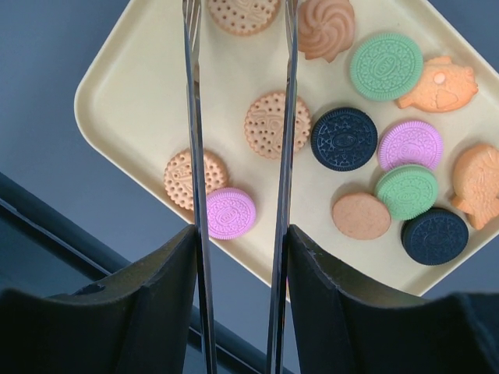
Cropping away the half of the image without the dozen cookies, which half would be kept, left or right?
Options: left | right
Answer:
right
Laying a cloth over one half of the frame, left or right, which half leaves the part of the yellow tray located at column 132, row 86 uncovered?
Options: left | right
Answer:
right
